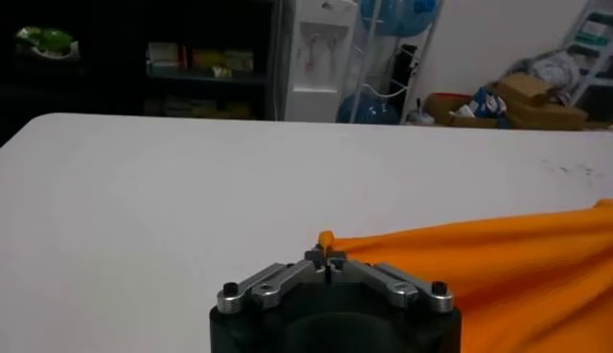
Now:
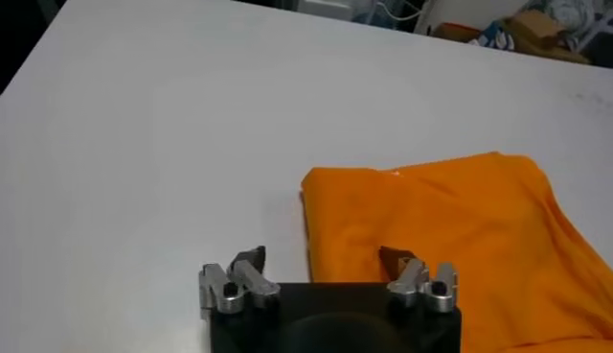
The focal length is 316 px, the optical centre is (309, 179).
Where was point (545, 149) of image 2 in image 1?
hidden
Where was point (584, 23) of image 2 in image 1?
[571, 79]
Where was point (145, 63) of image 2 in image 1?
[61, 205]
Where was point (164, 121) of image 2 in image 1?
[54, 278]
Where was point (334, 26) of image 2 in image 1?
[287, 130]
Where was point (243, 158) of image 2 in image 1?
[136, 318]
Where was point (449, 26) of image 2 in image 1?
[438, 95]
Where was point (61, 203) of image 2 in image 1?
out of view
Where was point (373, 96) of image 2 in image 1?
[316, 208]
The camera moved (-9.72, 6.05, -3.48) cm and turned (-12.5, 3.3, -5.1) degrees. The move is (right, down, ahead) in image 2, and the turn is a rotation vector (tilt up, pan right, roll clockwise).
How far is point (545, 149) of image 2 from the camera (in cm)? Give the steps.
Same point in image 1: hidden, so can't triangulate
Depth ≈ 43.9 cm
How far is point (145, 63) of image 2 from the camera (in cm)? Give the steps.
Same point in image 1: (61, 205)
Lens distortion: small
Corrected for the turn = (61, 205) rotated by (12.5, -3.3, 5.1) degrees = (28, 111)
Shift in x = 28 − 145 = -117 px
Pixels from centre = 28 − 309 = -281 px
Depth = (focal length × move right − pixels from centre × move ahead) ÷ shift = (316 × (-9.72) − (-281) × (-3.48)) ÷ (-117) = (-3071.52 − 977.88) ÷ (-117) = -4049.4 ÷ (-117) = 34.6 cm
